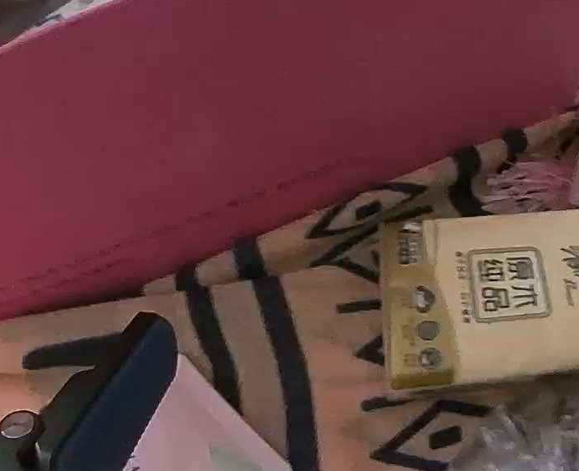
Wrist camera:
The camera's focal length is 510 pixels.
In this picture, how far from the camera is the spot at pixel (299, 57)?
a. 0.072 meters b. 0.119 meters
b
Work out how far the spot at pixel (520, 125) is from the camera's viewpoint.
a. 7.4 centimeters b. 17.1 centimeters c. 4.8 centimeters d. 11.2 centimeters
b
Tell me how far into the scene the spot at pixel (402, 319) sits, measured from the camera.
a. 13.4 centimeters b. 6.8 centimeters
a
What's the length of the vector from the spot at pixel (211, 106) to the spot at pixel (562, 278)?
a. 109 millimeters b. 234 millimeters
a
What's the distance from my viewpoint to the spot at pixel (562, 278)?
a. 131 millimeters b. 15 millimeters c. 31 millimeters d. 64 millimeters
a
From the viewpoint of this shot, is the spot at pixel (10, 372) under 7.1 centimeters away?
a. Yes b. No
b
